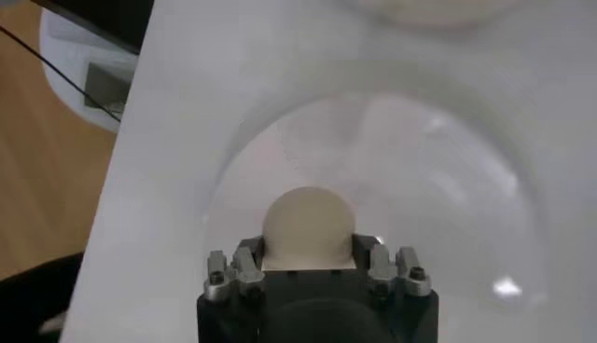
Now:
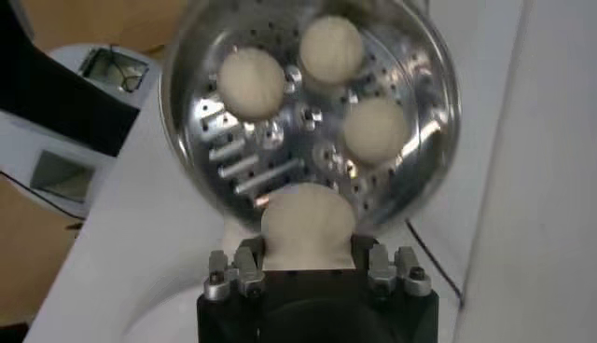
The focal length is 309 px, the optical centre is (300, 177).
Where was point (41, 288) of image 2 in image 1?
hidden
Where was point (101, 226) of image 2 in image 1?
[163, 49]
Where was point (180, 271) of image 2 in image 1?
[280, 97]
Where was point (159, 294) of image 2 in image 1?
[255, 130]
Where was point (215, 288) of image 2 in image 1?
on the gripper
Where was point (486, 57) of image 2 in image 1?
out of view
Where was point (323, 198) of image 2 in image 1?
moved
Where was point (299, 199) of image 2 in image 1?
moved
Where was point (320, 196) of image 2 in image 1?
moved
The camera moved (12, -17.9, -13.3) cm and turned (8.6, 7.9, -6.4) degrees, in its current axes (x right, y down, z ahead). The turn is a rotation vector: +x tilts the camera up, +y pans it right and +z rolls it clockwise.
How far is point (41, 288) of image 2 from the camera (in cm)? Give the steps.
In image 1: hidden, so can't triangulate
Estimated depth ≈ 107.6 cm
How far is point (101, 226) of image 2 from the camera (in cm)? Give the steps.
In image 1: (163, 49)
Lens distortion: small
With the camera's turn undone = (163, 49) rotated by (-8.6, -7.9, 6.4) degrees = (131, 77)
Shift in y = 77 - 226 = -149 px
Pixels from centre = 77 - 177 = -100 px
Depth = (focal length * move down - pixels from centre * move ahead) / shift = (309 * (-17.9) - (-100) * (-13.3)) / (-149) = (-5531.1 - 1330) / (-149) = -6861.1 / (-149) = 46.0 cm
